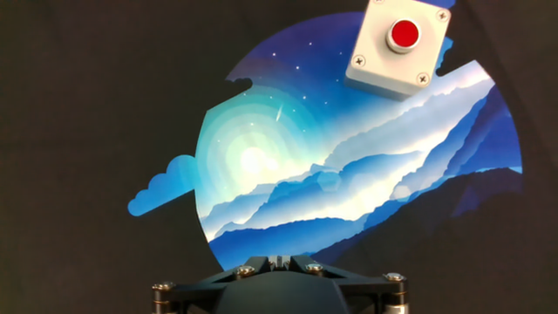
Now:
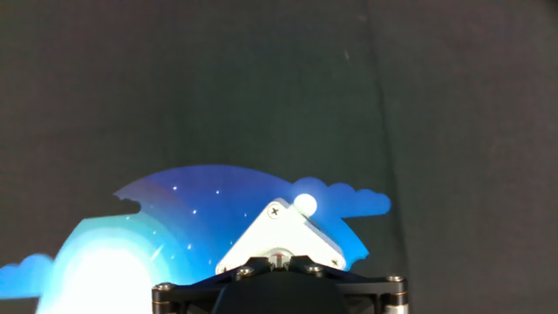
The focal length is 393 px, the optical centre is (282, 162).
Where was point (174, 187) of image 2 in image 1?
[276, 53]
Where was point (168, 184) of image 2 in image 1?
[271, 51]
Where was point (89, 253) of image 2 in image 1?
[223, 136]
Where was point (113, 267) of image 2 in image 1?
[248, 139]
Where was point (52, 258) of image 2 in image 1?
[193, 154]
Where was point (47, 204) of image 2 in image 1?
[172, 110]
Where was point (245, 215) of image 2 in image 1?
[341, 53]
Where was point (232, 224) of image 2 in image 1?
[333, 65]
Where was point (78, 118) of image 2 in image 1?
[172, 28]
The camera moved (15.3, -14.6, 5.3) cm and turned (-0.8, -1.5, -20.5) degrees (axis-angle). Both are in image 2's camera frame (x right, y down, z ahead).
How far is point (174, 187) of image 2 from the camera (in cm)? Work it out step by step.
In image 1: (276, 53)
Lens distortion: small
With the camera's turn undone = (276, 53) rotated by (0.8, 1.5, 20.5) degrees = (326, 54)
Shift in x = 326 - 174 = 152 px
Pixels from centre = 326 - 282 = 44 px
Depth = (focal length * move right - pixels from centre * move ahead) / shift = (393 * 15.3 - 44 * 5.3) / 152 = (6012.9 - 233.2) / 152 = 5779.7 / 152 = 38.0 cm
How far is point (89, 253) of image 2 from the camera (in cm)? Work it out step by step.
In image 1: (223, 136)
Lens distortion: small
With the camera's turn undone = (223, 136) rotated by (0.8, 1.5, 20.5) degrees = (247, 114)
Shift in x = 247 - 89 = 158 px
Pixels from centre = 247 - 282 = -35 px
Depth = (focal length * move right - pixels from centre * move ahead) / shift = (393 * 15.3 - (-35) * 5.3) / 158 = (6012.9 - (-185.5)) / 158 = 6198.4 / 158 = 39.2 cm
